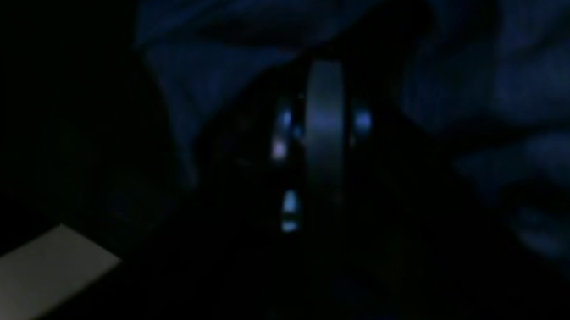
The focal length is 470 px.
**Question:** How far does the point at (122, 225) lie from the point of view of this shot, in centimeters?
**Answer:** The depth is 28.0 cm.

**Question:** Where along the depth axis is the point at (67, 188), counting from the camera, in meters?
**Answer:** 0.293 m or so.

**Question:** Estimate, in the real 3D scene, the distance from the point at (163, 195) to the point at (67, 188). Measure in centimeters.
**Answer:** They're about 7.8 cm apart.

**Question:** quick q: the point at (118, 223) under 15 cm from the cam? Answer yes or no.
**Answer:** No.

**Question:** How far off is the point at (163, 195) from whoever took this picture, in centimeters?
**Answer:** It's 25.2 cm away.

